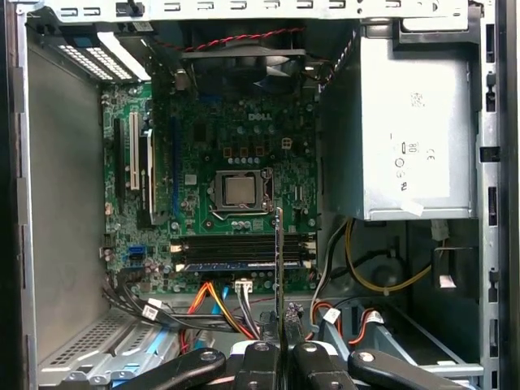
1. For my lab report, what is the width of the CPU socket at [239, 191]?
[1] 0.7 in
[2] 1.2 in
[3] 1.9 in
[3] 1.9 in
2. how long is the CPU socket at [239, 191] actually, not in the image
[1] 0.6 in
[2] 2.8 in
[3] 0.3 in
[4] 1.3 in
[2] 2.8 in
